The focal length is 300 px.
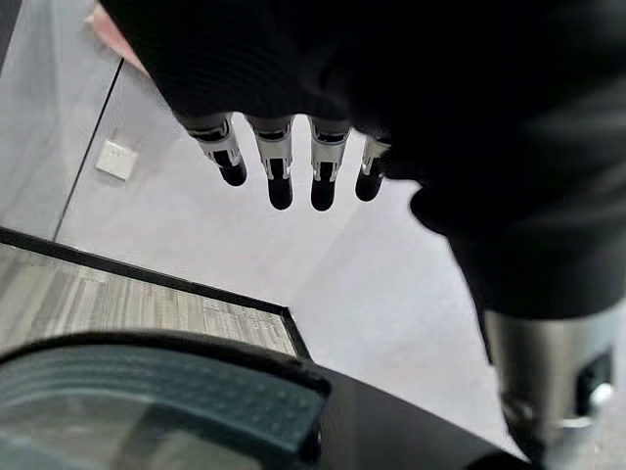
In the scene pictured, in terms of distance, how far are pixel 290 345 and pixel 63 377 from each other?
3.486 feet

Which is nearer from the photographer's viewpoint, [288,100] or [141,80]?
[288,100]

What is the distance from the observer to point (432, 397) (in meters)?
0.735

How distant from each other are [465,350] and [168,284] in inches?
34.78

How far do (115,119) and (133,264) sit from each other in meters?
0.404

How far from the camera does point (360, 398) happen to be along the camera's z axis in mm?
79

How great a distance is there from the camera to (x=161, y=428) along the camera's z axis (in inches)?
3.86

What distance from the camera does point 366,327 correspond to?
3.108 feet

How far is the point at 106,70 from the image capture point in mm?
676

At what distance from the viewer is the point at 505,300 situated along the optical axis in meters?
0.087

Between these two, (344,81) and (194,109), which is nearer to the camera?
(344,81)

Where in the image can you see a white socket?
(114,158)

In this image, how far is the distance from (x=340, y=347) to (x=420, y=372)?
27.7 cm

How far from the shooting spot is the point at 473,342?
72.2 cm

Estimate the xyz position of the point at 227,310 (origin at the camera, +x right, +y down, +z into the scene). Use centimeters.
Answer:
(-32.3, 20.5, 107.3)

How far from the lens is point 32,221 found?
786 millimetres

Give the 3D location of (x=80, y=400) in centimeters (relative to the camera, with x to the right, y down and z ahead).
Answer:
(-8.2, 5.1, 10.5)

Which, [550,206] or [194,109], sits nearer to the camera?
[550,206]
